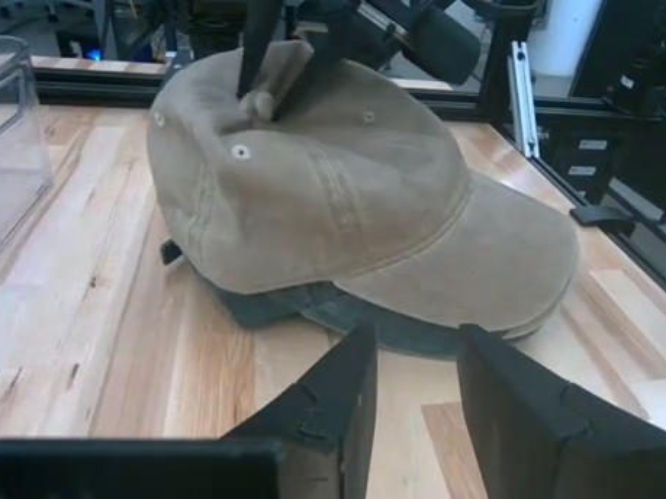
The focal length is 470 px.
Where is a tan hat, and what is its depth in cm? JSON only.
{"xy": [344, 189], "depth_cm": 23.3}
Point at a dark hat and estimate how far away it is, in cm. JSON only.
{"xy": [389, 332], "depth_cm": 28.3}
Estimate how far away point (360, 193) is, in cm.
23.5
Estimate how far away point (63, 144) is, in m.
0.457
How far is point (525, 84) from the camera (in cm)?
59.0
